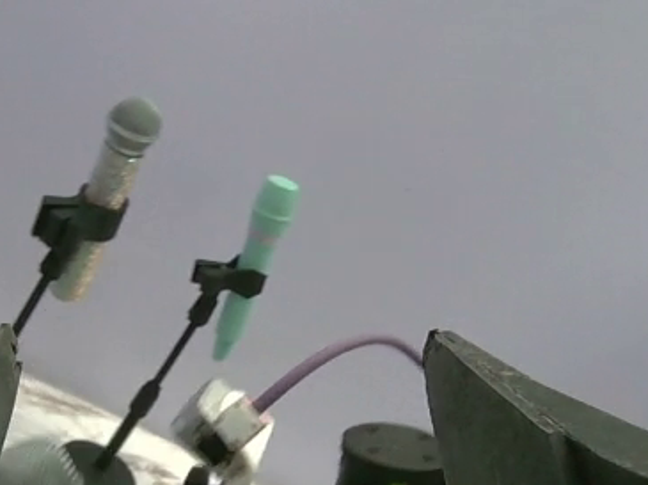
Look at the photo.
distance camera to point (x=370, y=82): 91.3 centimeters.
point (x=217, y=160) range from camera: 90.3 centimeters.
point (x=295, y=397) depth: 103.5 centimeters.
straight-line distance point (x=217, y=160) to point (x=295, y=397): 37.5 centimeters.
